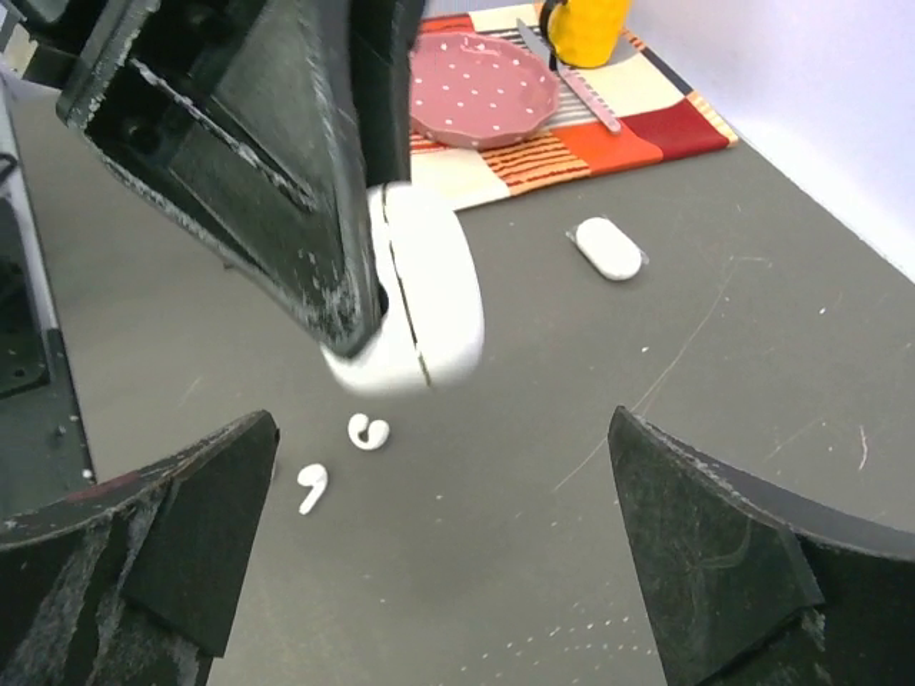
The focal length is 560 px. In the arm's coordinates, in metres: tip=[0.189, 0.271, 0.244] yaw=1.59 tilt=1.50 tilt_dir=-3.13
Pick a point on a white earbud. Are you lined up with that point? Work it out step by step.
White earbud: pixel (366, 435)
Going straight down, the gripper lands at: (402, 604)
Gap right in the picture: about -0.030 m
Gap up in the picture: about 0.109 m
Picture right, in the arm's axes = (cos(yaw), sin(yaw)) = (cos(1.59), sin(1.59)) = (-0.019, 1.000)
Picture up, in the arm's axes = (-sin(yaw), cos(yaw)) = (-1.000, -0.019)
Move = gap right * picture right + gap up * picture up = -0.030 * (-0.019, 1.000) + 0.109 * (-1.000, -0.019) = (-0.108, -0.032) m
Target = tip + move = (0.189, 0.271) + (-0.108, -0.032) = (0.081, 0.239) m
Length of the move = sqrt((-0.108)^2 + (-0.032)^2) = 0.113 m
Lined up (within 0.02 m)? 0.113 >= 0.02, so no
